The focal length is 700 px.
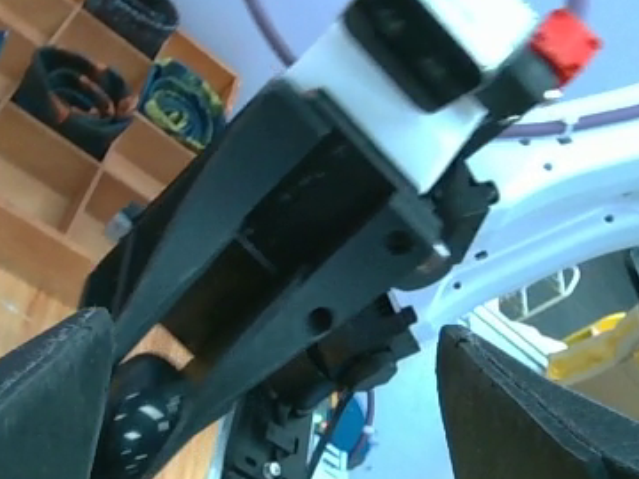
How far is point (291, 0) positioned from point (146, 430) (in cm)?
61.0

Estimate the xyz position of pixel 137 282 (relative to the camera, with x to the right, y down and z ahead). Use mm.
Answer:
(-54, 13, 202)

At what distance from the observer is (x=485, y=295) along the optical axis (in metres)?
0.494

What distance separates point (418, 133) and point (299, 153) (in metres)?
0.042

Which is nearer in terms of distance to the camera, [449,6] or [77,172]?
[449,6]

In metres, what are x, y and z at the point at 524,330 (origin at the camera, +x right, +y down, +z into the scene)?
(0.293, 0.132, 1.018)

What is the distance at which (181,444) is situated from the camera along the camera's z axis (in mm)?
186

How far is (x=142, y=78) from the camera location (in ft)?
2.035

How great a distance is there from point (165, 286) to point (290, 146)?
0.054 metres

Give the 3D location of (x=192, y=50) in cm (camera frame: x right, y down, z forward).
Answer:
(-13.4, -19.9, 72.2)

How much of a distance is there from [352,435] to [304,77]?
0.462 metres

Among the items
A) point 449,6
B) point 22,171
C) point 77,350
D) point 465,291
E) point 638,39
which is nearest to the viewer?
point 77,350

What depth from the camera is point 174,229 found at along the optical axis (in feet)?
0.645

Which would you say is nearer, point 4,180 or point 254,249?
point 254,249

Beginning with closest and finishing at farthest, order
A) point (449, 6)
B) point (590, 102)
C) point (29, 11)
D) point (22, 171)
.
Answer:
point (449, 6) → point (590, 102) → point (22, 171) → point (29, 11)

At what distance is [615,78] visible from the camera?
726 millimetres

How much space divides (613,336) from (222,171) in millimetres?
824

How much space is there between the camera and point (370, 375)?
1.641ft

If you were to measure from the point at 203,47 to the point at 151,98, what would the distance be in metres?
0.157

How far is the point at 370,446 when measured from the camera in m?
0.628

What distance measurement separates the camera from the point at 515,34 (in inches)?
7.30

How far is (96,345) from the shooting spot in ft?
0.439
